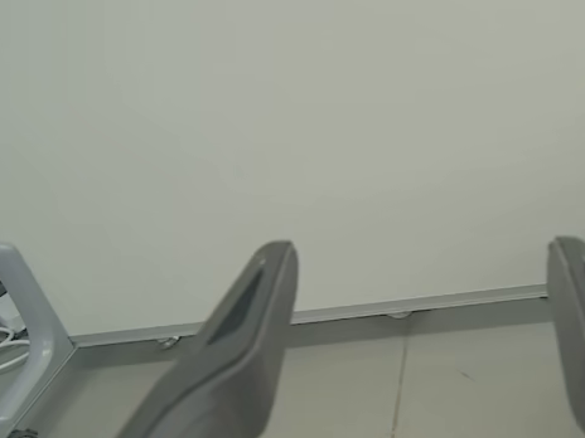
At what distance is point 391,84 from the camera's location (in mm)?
662

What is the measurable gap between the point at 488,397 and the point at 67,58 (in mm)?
607

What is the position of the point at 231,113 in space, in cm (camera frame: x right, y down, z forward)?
(-6.7, -11.8, 71.6)

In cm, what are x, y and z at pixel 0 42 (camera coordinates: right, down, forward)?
(-31.0, -19.2, 72.0)

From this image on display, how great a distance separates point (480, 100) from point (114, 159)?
16.99 inches

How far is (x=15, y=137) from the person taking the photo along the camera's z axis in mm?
783

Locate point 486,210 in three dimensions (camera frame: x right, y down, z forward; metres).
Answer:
(0.231, -0.007, 0.725)

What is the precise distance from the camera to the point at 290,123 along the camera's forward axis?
2.329 ft

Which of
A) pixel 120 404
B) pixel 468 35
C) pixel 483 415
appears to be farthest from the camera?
pixel 120 404

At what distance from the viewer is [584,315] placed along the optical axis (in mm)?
85

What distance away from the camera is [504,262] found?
76.1 cm

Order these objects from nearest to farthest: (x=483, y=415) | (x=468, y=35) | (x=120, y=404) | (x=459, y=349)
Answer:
1. (x=468, y=35)
2. (x=483, y=415)
3. (x=459, y=349)
4. (x=120, y=404)

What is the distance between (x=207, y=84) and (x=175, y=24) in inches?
2.83

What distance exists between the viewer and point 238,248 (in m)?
0.817

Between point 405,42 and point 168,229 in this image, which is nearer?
point 405,42

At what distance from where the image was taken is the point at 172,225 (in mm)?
817

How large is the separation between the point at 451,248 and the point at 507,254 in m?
0.071

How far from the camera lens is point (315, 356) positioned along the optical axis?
0.874 metres

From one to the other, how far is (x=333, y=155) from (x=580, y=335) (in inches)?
25.36

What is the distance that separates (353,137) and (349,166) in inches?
1.48

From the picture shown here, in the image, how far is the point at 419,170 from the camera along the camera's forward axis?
2.338 ft

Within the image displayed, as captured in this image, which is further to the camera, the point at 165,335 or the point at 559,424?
the point at 165,335

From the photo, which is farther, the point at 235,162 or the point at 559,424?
the point at 235,162
